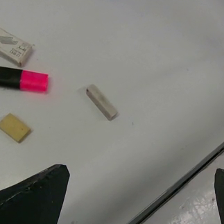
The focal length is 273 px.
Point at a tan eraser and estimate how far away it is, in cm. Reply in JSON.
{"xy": [14, 128], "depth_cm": 33.6}
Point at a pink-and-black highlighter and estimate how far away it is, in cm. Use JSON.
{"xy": [2, 77], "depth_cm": 34.1}
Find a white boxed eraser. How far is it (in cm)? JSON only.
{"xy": [8, 45], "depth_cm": 35.3}
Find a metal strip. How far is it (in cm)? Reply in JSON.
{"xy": [206, 159], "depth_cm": 44.3}
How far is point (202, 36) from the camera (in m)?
0.499
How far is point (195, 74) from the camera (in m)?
0.473
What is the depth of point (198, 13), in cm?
51.0
